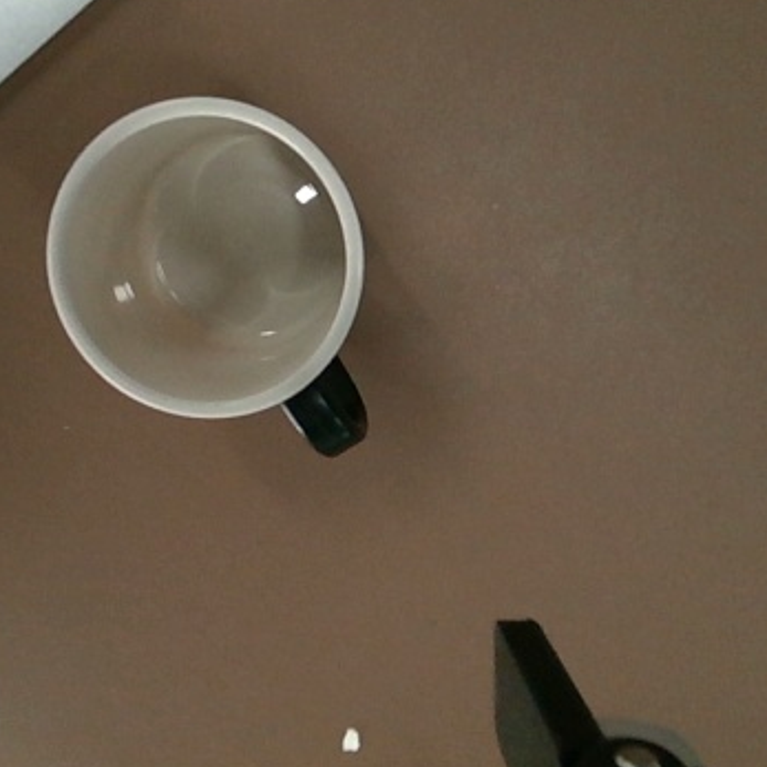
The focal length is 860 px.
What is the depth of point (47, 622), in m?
0.37
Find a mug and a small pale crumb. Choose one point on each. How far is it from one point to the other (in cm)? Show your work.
Mug: at (208, 255), depth ≈ 33.9 cm
Small pale crumb: at (348, 741), depth ≈ 36.5 cm
Difference in the image plane ≈ 21.4 cm
Depth difference = 36.5 - 33.9 = 2.6 cm
Distance = sqrt(difference in the image plane^2 + depth difference^2) = sqrt(21.4^2 + 2.6^2) = 21.6 cm
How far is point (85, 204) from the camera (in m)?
0.27
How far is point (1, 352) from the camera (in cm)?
35.3
